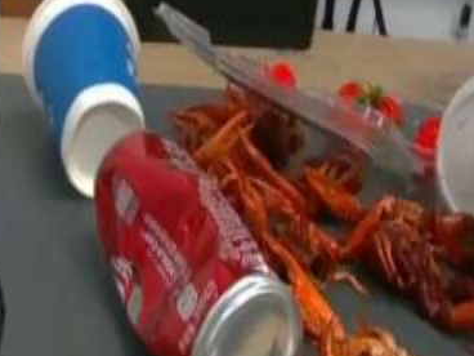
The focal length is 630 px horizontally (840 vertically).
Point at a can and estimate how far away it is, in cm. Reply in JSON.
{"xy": [205, 302], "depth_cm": 25.7}
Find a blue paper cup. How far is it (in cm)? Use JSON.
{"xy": [80, 40], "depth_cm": 43.6}
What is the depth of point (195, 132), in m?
0.460
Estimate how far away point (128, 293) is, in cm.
31.7
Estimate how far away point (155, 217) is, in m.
0.315
